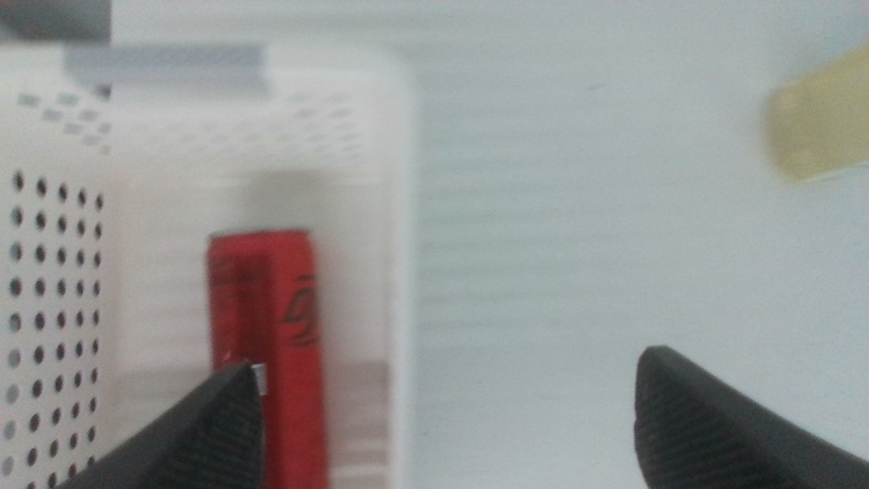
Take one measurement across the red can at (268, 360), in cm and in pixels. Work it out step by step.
True span ≈ 5.0 cm
Endpoints: (212, 364), (322, 358)
Span in pixels = sqrt((322 - 212)^2 + (364 - 358)^2) = 110 px
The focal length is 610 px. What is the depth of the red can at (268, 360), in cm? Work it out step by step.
Depth = focal length * true span / span in pixels = 610 * 5.0 / 110 = 27.7 cm
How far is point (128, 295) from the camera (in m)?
0.341
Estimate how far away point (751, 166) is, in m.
0.376
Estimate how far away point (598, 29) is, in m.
0.384
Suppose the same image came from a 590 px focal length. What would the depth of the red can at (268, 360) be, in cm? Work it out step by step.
Depth = focal length * true span / span in pixels = 590 * 5.0 / 110 = 26.8 cm
